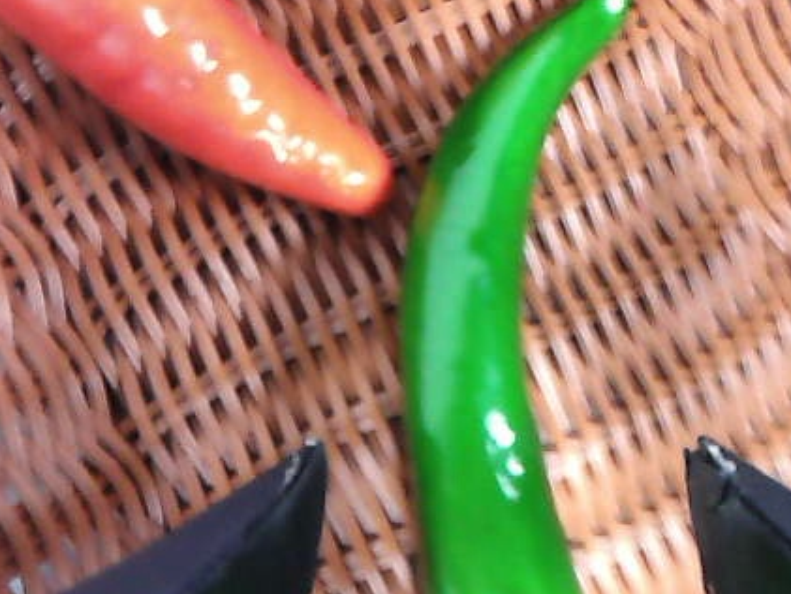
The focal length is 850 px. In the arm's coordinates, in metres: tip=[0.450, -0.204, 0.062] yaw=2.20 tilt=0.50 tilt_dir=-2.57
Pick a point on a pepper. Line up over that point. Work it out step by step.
Pepper: pixel (491, 427)
Spot straight below the gripper: (508, 466)
Offset right in the picture ≈ -0.002 m
Offset up in the picture ≈ 0.007 m
Picture right, in the arm's axes = (cos(yaw), sin(yaw)) = (cos(2.20), sin(2.20)) = (-0.589, 0.808)
Picture up, in the arm's axes = (-sin(yaw), cos(yaw)) = (-0.808, -0.589)
Move = offset right · picture right + offset up · picture up = -0.002 · (-0.589, 0.808) + 0.007 · (-0.808, -0.589) = (-0.004, -0.006) m
Target = tip + move = (0.450, -0.204) + (-0.004, -0.006) = (0.446, -0.210) m
Length of the move = √((-0.004)² + (-0.006)²) = 0.007 m
Lined up before the move (within 0.02 m)? 0.007 < 0.02, so yes
